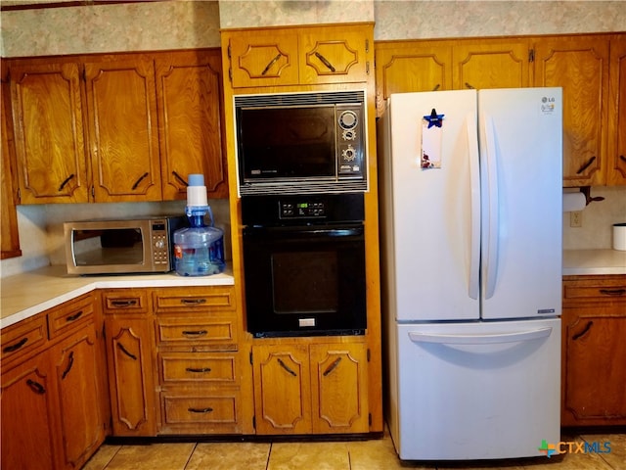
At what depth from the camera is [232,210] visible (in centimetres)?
213

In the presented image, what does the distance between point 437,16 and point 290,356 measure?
1.99 metres

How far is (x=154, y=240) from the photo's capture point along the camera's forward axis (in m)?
2.24

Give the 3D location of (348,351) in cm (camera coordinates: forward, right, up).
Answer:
(214, 18, -59)

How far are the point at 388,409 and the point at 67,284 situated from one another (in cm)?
180

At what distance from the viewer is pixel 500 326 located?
73.7 inches

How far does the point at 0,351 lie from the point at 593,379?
2657mm

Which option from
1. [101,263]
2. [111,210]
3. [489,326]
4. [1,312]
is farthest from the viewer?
[111,210]

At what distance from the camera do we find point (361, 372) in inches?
84.7

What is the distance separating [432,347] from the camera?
1898mm

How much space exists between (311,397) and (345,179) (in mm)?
1128

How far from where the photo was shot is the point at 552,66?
2281 millimetres

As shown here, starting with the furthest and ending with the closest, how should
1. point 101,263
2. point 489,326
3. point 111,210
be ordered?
point 111,210 > point 101,263 > point 489,326

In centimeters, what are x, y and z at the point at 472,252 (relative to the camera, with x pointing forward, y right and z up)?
(180, 69, -7)

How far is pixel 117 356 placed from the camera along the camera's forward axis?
220 cm

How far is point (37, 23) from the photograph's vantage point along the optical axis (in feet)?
7.75

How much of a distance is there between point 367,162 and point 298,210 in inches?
16.3

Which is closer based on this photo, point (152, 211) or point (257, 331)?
point (257, 331)

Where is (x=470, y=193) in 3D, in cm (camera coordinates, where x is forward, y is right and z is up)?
(178, 67, 18)

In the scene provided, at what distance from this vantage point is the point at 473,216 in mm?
1776

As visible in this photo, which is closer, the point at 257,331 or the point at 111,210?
the point at 257,331

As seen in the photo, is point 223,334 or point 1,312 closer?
point 1,312

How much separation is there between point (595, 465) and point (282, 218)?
188cm
